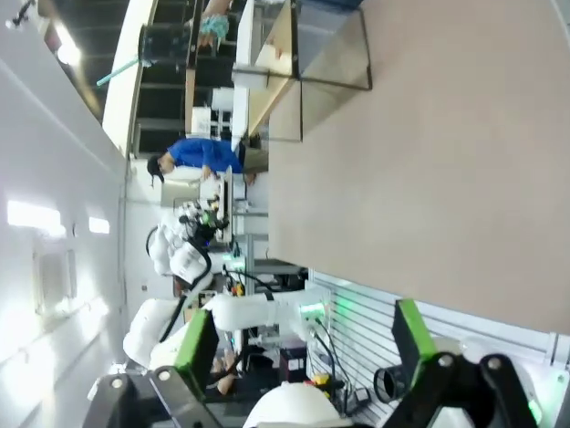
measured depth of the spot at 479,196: 0.35 m
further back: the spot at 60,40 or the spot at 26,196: the spot at 60,40
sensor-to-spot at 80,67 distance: 4.74 m
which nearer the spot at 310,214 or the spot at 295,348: the spot at 310,214
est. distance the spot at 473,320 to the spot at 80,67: 6.51 m
